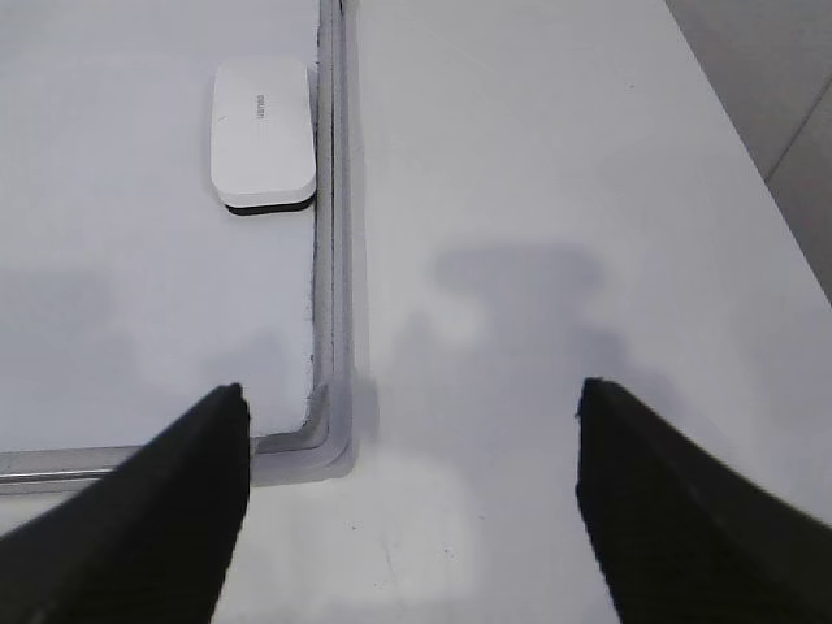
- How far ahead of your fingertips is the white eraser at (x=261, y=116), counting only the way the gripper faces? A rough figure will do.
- Along the gripper's pointing direction, the white eraser at (x=261, y=116) lies ahead of the fingertips by 33 centimetres.
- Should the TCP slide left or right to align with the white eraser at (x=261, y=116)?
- In the photo, the white eraser at (x=261, y=116) is found to the left of the gripper.
